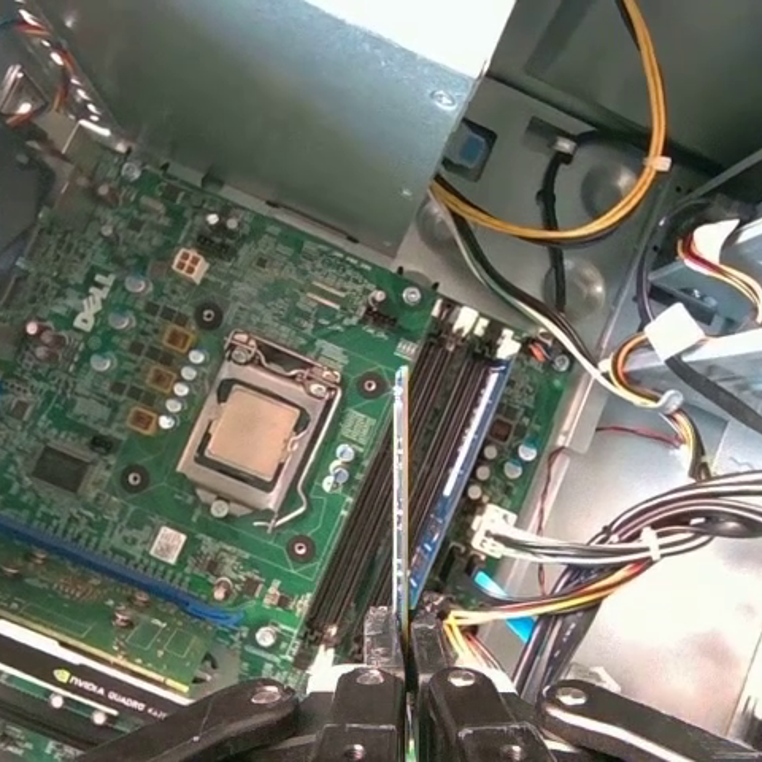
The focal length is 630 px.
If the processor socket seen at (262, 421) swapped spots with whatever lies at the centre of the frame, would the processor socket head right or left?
Right
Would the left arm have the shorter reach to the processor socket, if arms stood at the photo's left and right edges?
Yes
